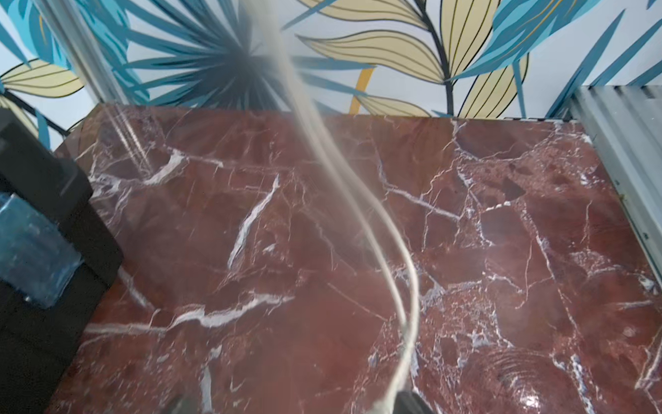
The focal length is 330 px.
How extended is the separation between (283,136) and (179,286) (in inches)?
9.16

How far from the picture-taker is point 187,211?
37.7cm

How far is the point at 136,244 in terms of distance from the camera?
34.8 cm

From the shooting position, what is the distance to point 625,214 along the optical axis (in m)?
0.369

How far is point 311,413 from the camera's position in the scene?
251mm

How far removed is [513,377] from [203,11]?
53.4cm

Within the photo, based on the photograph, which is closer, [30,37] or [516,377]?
[516,377]

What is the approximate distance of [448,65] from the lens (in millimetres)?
494

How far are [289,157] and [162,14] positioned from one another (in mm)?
281

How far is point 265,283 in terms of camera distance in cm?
32.0

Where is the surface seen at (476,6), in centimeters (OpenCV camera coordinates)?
(17.4, -22.8, 43.9)

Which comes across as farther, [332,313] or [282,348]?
[332,313]

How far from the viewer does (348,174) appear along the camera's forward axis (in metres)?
0.410

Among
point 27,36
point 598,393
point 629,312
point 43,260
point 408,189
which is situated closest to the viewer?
point 43,260

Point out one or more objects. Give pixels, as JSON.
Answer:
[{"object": "string", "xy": [415, 303]}]

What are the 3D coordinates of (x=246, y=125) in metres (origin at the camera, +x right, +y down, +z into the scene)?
(-0.125, -0.110, 0.477)

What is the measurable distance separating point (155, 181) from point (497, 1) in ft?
1.537

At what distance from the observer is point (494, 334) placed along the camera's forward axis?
0.291 metres
